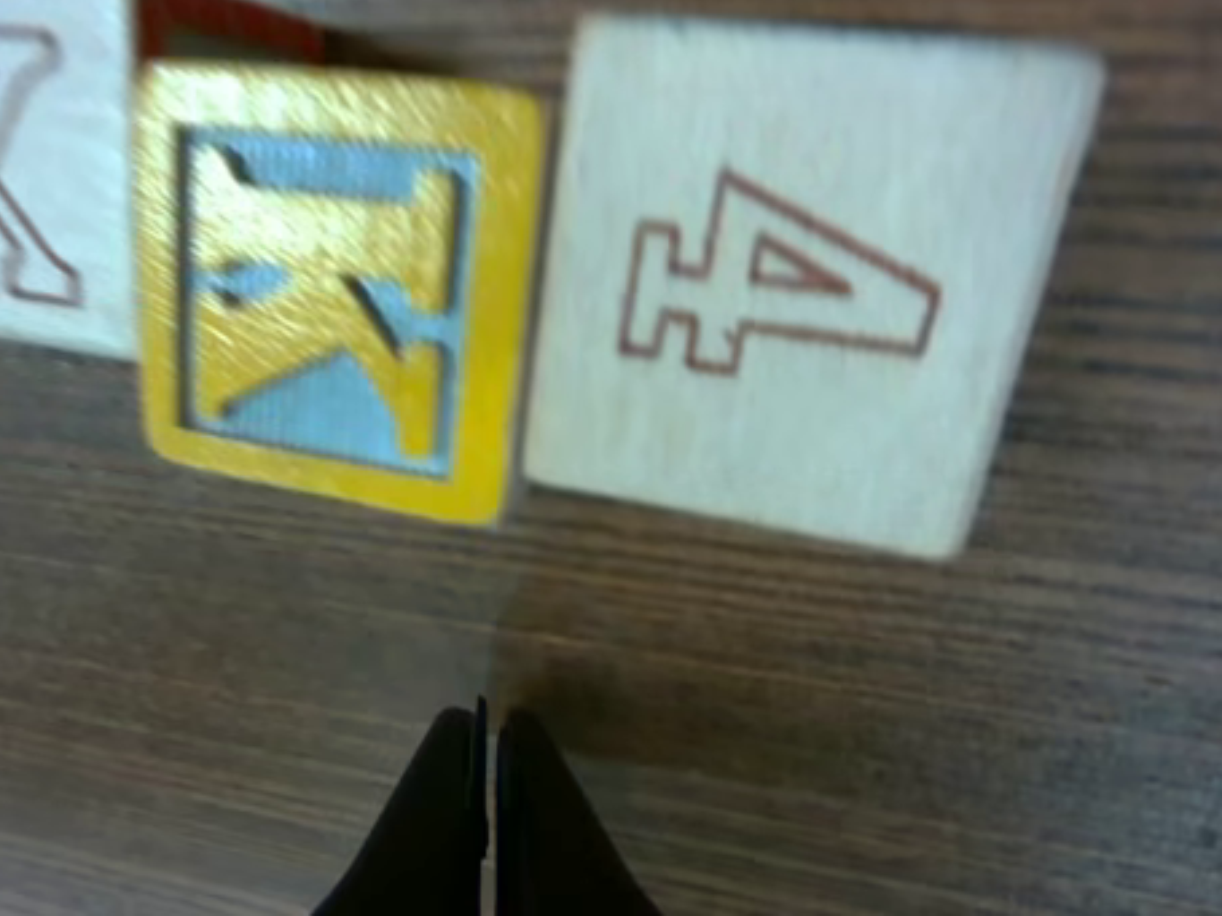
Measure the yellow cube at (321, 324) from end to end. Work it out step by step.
Physical span ≈ 2.9 cm
Edge pixels: (305, 491), (346, 74)
Span in the image = √((346 - 305)² + (491 - 74)²) = 419 px
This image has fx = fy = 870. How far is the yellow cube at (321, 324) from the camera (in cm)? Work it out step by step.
Distance = focal length · physical span / span in the image = 870 · 2.9 / 419 = 6.0 cm
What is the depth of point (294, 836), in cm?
11.6
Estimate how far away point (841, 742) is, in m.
0.091
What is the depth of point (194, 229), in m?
0.062
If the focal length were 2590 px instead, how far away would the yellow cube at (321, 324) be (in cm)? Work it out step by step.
Distance = focal length · physical span / span in the image = 2590 · 2.9 / 419 = 17.9 cm
